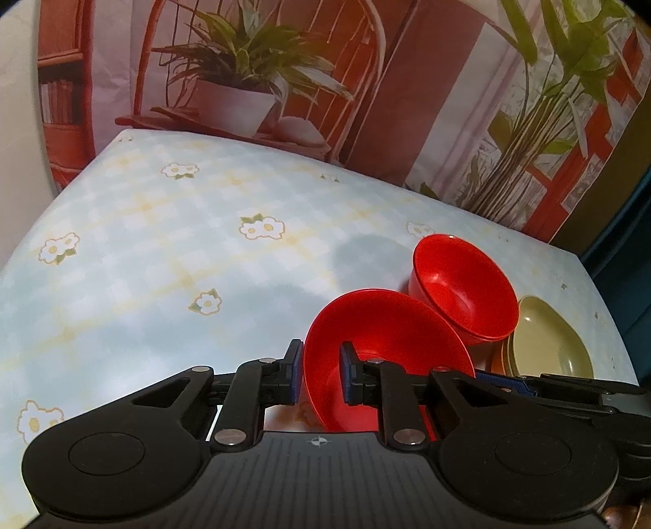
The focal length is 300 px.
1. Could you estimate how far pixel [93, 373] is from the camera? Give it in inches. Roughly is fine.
The camera is 6 in from pixel [93, 373].
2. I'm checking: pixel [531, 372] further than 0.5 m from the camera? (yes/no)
No.
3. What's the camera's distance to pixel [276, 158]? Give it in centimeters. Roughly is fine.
I'd say 37 cm.
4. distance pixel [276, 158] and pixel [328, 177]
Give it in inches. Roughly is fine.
It's about 3 in.
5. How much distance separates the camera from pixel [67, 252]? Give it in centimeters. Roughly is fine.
It's about 19 cm away.
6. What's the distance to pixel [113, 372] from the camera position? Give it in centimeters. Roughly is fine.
About 15 cm from the camera.
